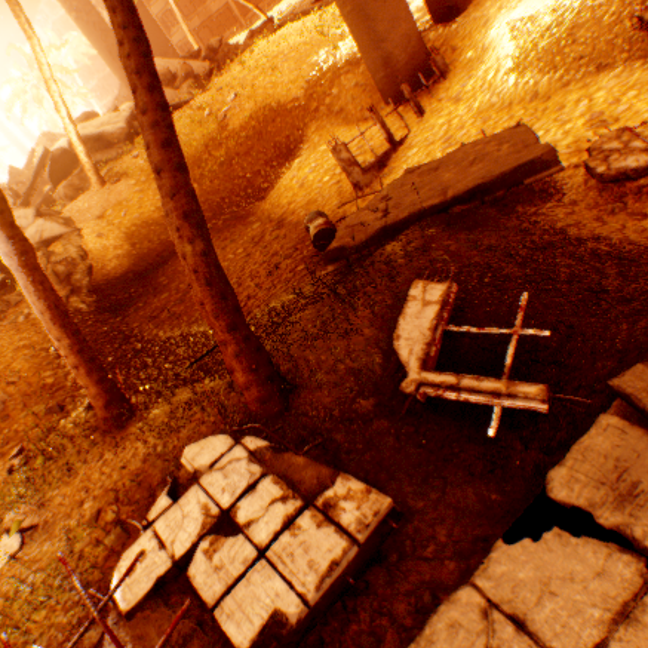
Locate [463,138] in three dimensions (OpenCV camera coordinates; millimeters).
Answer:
(3043, -4174, 10834)

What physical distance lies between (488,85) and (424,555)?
1107 centimetres

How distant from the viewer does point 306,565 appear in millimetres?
3699

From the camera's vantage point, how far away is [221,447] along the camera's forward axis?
488 cm

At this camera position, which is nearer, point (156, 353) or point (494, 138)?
point (494, 138)

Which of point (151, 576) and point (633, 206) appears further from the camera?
point (633, 206)

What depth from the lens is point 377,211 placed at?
8.46m

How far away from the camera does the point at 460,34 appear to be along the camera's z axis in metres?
14.0

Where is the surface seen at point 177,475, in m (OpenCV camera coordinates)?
(-1.69, 1.70, 5.31)

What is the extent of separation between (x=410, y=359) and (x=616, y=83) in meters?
7.31

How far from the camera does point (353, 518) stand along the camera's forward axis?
388 centimetres

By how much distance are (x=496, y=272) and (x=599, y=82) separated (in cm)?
573

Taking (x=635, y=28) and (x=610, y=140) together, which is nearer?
(x=610, y=140)

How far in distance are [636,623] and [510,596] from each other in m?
0.69

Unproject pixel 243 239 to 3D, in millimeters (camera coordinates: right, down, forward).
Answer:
(-2347, -2444, 13282)

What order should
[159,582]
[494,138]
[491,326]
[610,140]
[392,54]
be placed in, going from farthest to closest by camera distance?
1. [392,54]
2. [494,138]
3. [610,140]
4. [491,326]
5. [159,582]

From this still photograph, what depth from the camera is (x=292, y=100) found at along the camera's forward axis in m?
17.2

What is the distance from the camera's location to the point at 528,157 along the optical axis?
703 cm

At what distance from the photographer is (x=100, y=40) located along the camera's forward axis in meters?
28.3

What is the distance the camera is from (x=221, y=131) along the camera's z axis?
17470 mm

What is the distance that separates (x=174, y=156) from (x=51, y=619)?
4.76 meters

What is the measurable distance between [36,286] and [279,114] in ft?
43.9

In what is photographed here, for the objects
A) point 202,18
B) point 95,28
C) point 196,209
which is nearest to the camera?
point 196,209
